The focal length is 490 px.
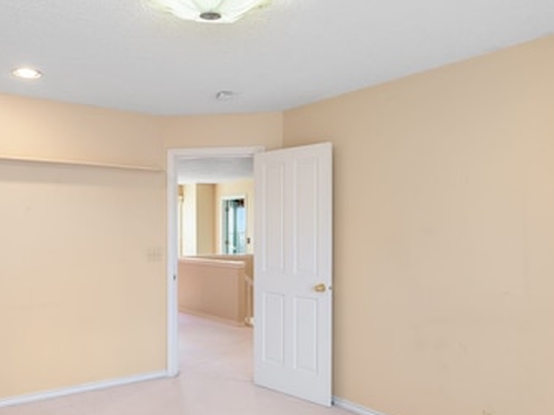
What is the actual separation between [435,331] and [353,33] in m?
1.93

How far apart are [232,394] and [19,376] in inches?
66.9

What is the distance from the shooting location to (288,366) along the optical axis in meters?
4.07

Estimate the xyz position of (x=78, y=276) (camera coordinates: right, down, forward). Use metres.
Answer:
(-1.64, 0.57, 3.78)

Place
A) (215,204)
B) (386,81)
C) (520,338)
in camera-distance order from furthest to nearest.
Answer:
1. (215,204)
2. (386,81)
3. (520,338)

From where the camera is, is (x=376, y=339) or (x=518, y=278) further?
(x=376, y=339)

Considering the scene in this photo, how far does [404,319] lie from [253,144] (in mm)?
1892

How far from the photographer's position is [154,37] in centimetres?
258

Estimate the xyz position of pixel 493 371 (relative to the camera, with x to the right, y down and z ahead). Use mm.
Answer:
(1208, 952, 3117)

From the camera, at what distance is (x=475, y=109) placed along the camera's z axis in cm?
325

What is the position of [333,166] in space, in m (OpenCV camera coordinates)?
(0.40, -0.32, 4.02)

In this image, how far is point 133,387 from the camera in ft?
12.9

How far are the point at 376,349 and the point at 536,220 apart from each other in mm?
1378

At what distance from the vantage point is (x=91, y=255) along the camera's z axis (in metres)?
3.86

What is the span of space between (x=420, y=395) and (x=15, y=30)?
332cm

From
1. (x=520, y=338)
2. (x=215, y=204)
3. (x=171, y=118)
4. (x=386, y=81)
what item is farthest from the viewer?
(x=215, y=204)

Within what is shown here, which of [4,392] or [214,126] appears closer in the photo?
[4,392]

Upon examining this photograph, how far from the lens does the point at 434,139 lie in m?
3.44

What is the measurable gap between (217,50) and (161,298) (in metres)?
2.39

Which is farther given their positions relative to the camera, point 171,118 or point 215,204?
point 215,204

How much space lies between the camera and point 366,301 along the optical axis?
3.80 metres

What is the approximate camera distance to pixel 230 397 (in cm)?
389

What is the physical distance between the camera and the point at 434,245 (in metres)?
3.43
